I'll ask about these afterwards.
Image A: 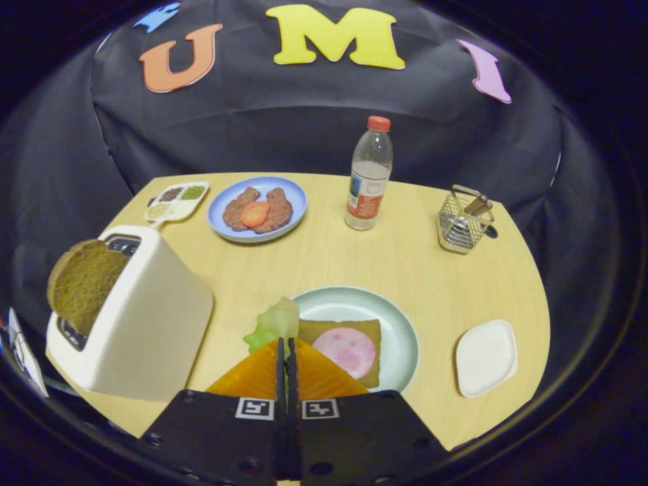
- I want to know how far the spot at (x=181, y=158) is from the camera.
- 23.5 inches.
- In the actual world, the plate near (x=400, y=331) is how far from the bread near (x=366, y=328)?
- 1.9 inches.
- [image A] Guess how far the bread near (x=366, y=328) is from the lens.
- 9.9 inches.
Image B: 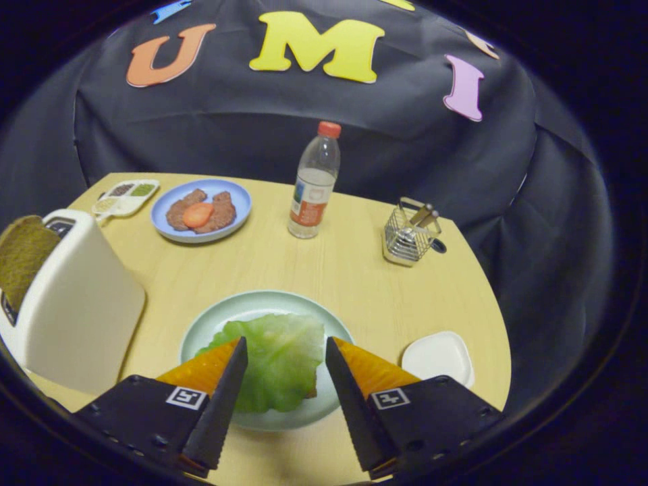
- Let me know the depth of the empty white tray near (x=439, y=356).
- 10.4 inches.
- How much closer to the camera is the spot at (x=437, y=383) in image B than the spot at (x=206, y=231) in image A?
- 12.9 inches.
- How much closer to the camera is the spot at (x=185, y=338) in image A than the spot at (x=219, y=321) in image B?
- 1.4 inches.
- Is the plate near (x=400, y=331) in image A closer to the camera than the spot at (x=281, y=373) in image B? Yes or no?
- No.
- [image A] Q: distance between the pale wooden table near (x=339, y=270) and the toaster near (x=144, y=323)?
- 11.2 inches.
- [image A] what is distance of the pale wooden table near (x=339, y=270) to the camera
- 13.7 inches.
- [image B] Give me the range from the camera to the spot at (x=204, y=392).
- 2.4 inches.
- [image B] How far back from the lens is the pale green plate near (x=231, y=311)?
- 9.7 inches.
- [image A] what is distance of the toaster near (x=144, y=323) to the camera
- 5.3 inches.
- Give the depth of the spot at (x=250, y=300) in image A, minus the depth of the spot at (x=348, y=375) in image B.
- 8.1 inches.
